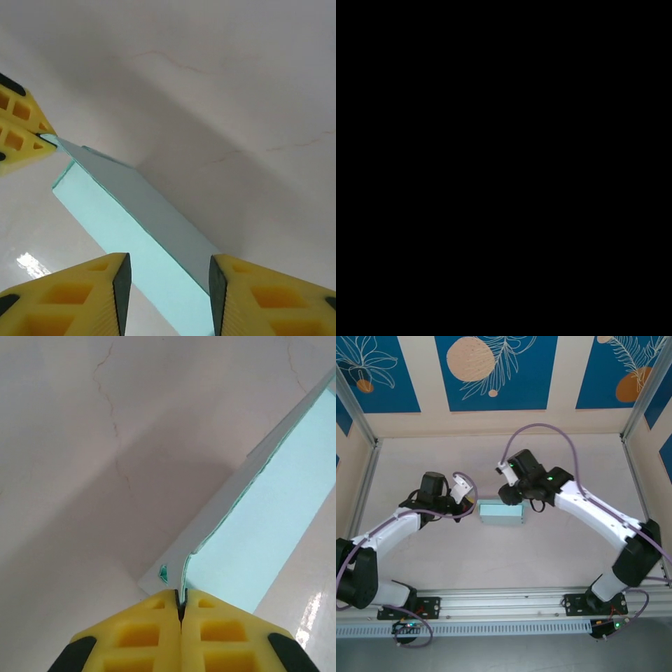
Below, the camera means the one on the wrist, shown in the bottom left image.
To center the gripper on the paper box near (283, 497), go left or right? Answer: right
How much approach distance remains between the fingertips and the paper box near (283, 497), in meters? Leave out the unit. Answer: 0.053
